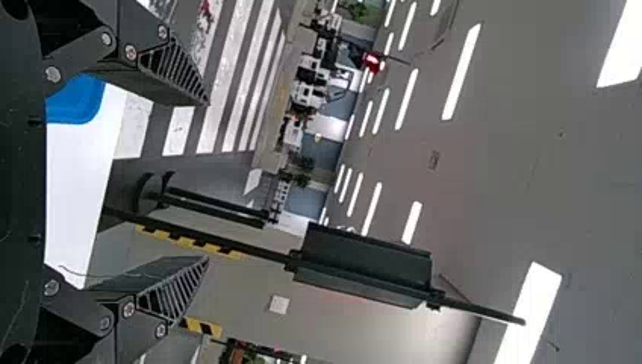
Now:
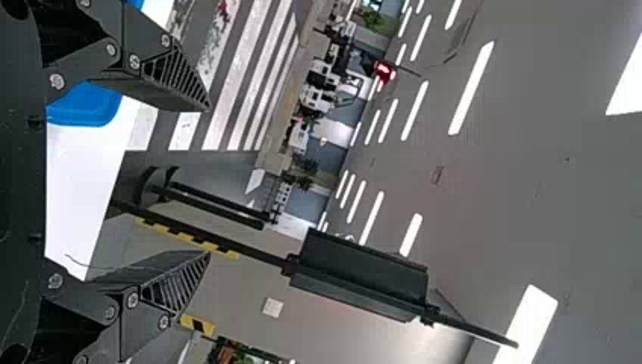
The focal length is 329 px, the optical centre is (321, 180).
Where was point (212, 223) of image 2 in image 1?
[213, 226]
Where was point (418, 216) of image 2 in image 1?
[418, 203]
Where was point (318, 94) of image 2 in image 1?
[309, 90]
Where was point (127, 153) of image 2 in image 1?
[120, 161]
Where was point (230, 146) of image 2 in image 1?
[225, 147]
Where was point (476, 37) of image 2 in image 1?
[462, 21]
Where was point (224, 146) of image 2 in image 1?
[219, 148]
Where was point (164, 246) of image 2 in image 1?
[164, 252]
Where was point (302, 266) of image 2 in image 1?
[304, 260]
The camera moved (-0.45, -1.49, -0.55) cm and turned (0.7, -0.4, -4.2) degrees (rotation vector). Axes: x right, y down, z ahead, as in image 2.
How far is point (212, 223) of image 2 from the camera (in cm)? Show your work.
In image 1: (213, 226)
Lens distortion: small
Corrected for the turn = (213, 226) rotated by (-0.7, 0.4, 4.2) degrees = (212, 222)
Disparity in y = 222 − 223 = -1 px, too small to triangulate
Depth ≈ 249.5 cm
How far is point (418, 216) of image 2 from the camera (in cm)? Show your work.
In image 1: (418, 203)
Lens distortion: small
Corrected for the turn = (418, 203) rotated by (-0.7, 0.4, 4.2) degrees = (419, 214)
Disparity in y = 214 − 216 = -2 px, too small to triangulate
Depth ≈ 427.0 cm
